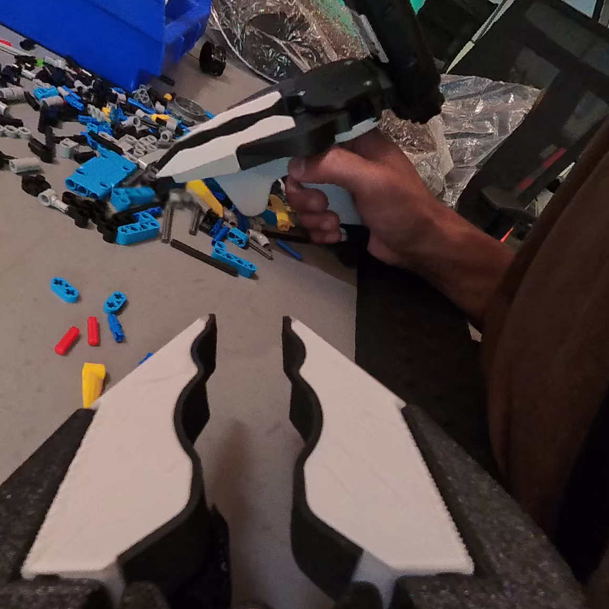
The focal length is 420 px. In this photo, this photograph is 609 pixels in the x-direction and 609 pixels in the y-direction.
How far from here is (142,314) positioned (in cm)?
22.2

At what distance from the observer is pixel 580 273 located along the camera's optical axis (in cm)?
24.8

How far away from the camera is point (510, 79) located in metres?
1.30

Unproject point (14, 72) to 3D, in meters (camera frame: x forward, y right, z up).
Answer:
(0.315, -0.216, 0.168)

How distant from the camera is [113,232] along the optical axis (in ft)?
0.81

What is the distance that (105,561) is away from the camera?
0.182 ft

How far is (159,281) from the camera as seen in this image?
0.25m

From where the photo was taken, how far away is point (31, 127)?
28.9cm

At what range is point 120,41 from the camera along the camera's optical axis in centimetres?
37.2

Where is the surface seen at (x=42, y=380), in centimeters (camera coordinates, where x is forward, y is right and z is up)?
(16.7, -11.3, -3.3)

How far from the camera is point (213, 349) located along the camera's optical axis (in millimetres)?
130

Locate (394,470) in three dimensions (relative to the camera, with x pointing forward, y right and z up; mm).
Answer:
(78, 16, -31)
